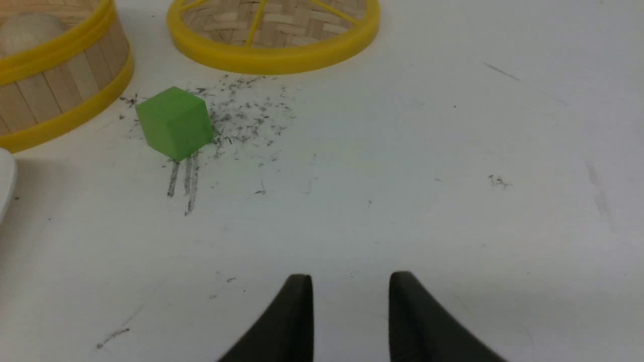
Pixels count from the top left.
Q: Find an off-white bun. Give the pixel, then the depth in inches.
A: x=27, y=30, 13.0 inches
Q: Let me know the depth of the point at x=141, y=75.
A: 16.4 inches
